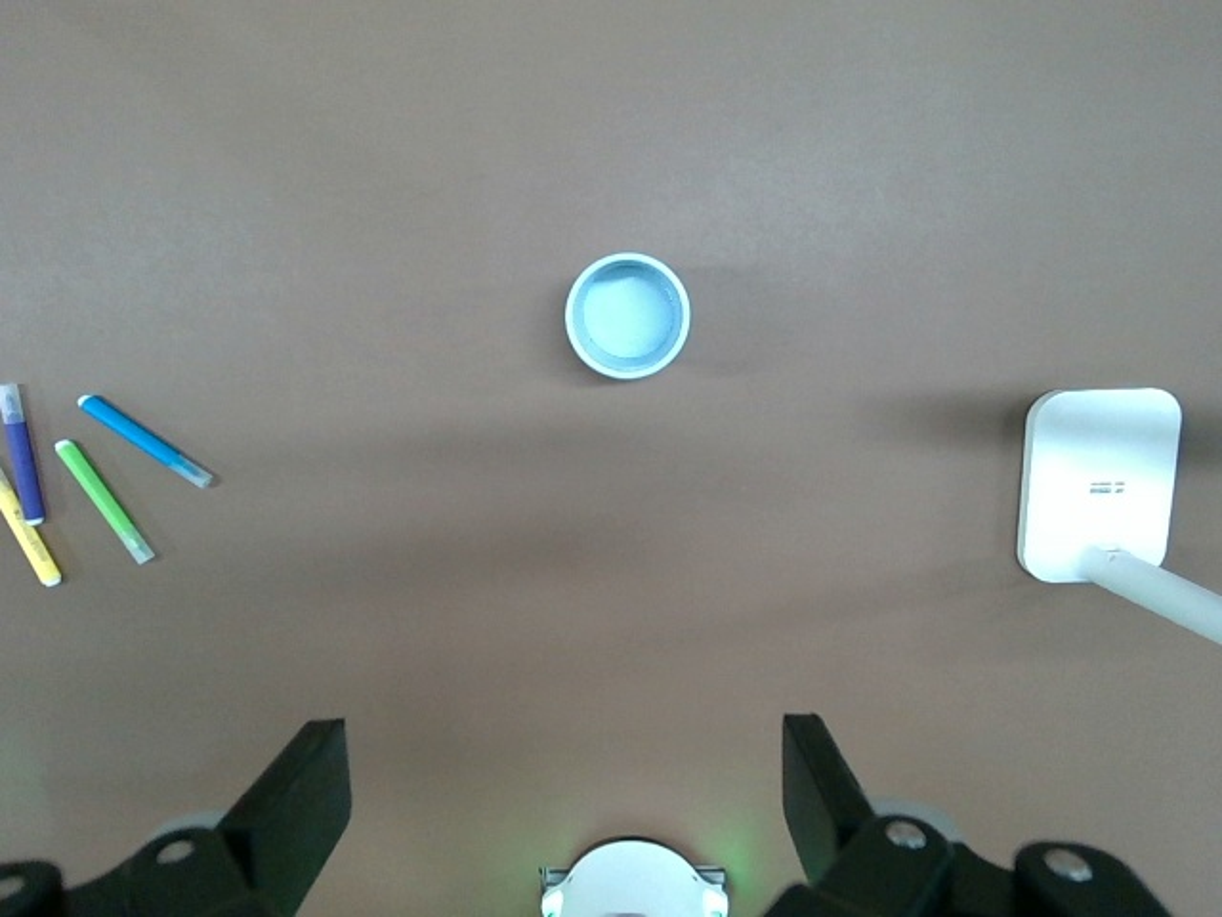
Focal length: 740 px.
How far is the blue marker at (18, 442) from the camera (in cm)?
67.2
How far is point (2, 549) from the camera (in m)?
0.70
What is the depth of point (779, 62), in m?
0.58
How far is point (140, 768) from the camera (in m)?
0.74
